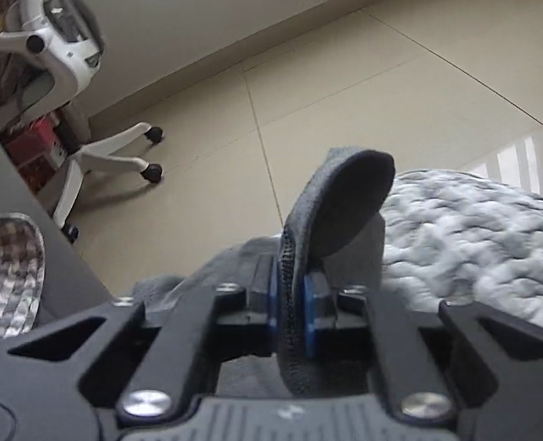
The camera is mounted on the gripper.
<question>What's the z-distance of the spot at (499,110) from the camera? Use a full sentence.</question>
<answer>The spot at (499,110) is at a depth of 39.4 in.</answer>
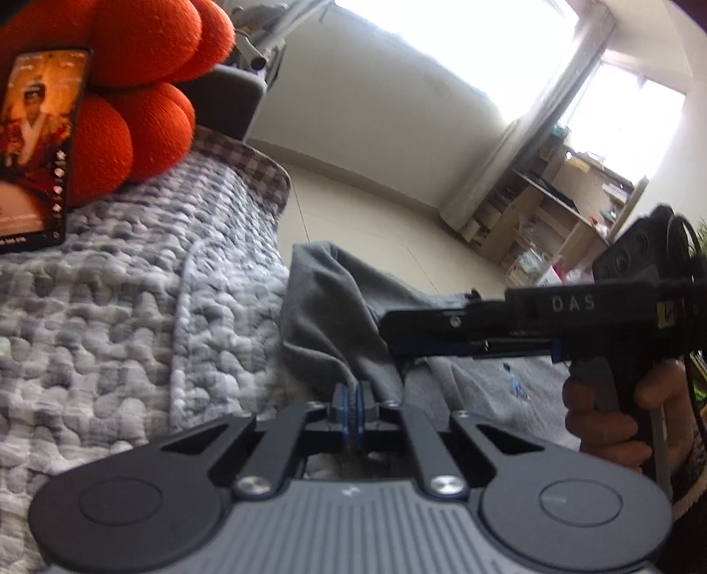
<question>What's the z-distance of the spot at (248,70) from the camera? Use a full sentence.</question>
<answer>The spot at (248,70) is at a depth of 34.4 in.</answer>
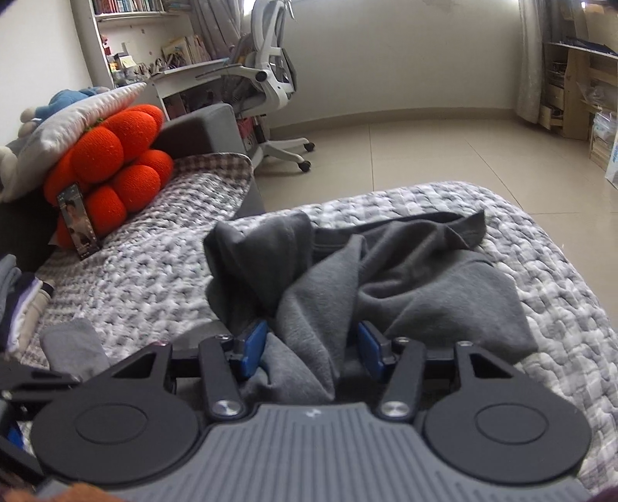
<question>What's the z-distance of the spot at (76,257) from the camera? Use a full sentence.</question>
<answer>The spot at (76,257) is at a depth of 19.6 in.</answer>
